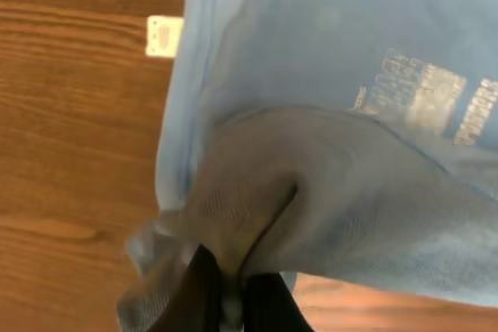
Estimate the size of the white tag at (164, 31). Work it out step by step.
Real span ≈ 2.6 cm
Endpoints: (163, 56), (165, 16)
Span in the image = √((165 - 163)² + (56 - 16)²) = 40 px
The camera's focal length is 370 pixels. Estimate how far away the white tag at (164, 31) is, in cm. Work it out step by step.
Depth = focal length · real span / span in the image = 370 · 2.6 / 40 = 24.1 cm
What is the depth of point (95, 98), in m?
0.265
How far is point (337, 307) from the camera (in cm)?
26.4
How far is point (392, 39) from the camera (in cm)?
21.5
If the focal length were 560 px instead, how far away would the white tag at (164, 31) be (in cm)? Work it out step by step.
Depth = focal length · real span / span in the image = 560 · 2.6 / 40 = 36.4 cm
